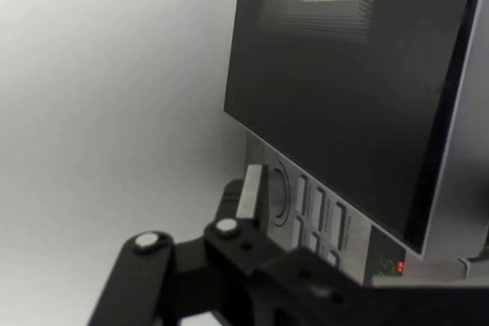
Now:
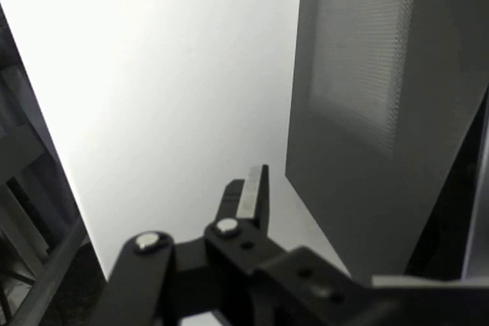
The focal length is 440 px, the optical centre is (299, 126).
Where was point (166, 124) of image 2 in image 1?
out of view
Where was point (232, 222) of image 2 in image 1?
on the gripper
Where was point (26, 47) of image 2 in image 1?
out of view
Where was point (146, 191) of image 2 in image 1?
out of view
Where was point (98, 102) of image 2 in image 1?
out of view
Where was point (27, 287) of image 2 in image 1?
out of view
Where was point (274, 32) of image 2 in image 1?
out of view
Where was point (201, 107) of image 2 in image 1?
out of view
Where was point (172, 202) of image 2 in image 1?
out of view
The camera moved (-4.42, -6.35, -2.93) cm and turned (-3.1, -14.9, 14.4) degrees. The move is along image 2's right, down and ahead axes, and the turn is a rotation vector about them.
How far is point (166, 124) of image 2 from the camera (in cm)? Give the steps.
Same point in image 1: out of view, so can't triangulate
Depth by eye ≈ 34.8 cm
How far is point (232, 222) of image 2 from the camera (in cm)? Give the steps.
Same point in image 1: it moves with the camera, so can't triangulate
Depth by eye ≈ 11.6 cm
